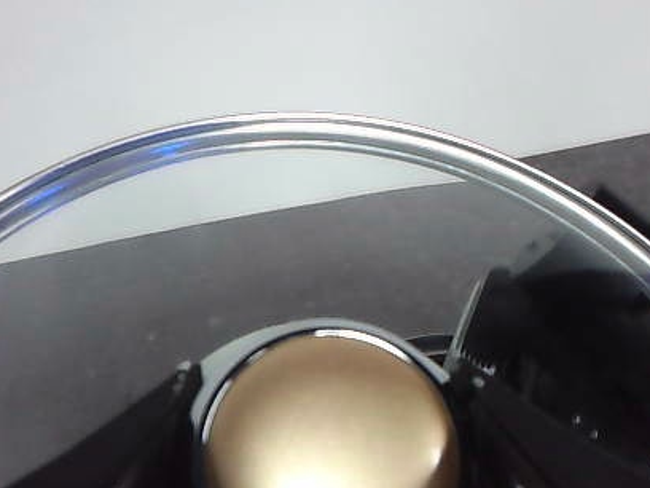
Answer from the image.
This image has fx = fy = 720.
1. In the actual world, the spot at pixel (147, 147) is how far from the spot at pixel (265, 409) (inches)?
I'd say 3.3 inches.
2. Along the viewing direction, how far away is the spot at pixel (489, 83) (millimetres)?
I'd say 897 millimetres.
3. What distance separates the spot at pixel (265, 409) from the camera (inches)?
4.1 inches or so.
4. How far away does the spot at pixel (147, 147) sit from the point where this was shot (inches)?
Somewhere near 6.6 inches.
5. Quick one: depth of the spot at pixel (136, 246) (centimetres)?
Somewhere near 86.7 centimetres.
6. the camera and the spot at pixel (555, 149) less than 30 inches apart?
no
